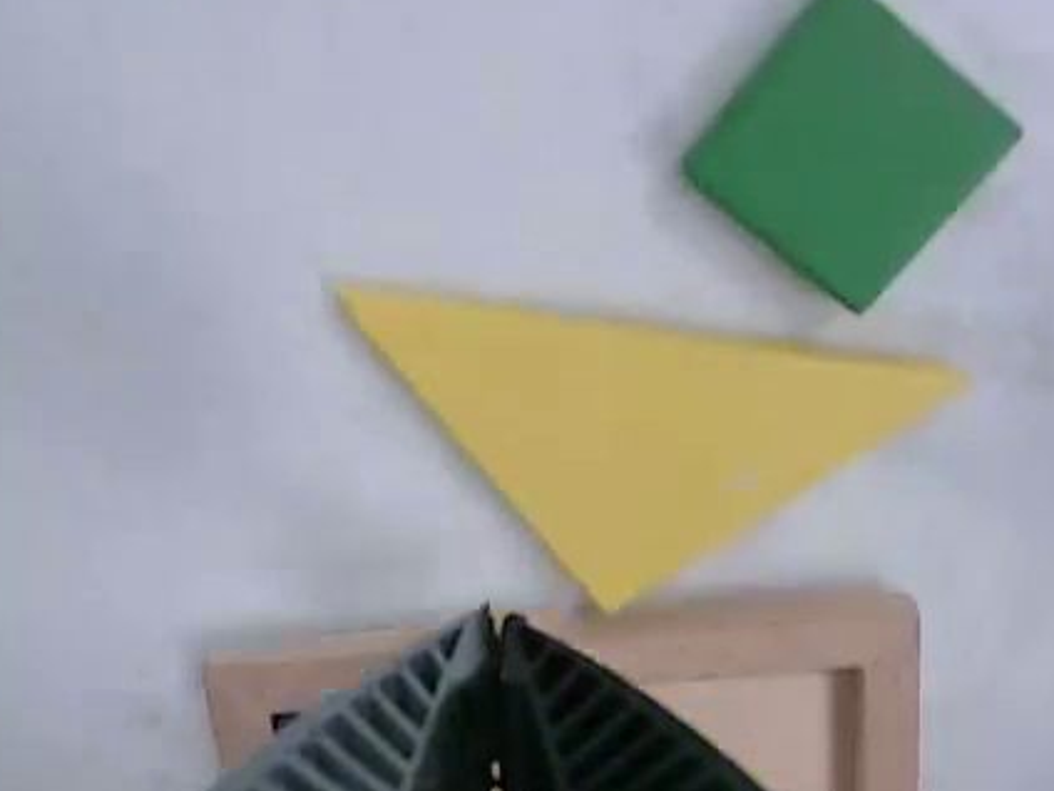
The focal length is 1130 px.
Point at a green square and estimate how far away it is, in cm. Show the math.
Location: (853, 140)
Edges: (754, 66), (940, 227)
Apparent size = √((940 - 754)² + (227 - 66)²) = 246 px
True size ≈ 3.5 cm
Distance from the camera = focal length × true size / apparent size = 1130 × 3.5 / 246 = 16.1 cm
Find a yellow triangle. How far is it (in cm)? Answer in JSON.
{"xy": [637, 431], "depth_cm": 16.8}
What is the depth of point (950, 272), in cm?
16.2
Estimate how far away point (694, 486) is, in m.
0.171
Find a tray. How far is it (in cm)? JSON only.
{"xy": [888, 712], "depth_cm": 18.6}
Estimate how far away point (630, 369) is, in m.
0.165
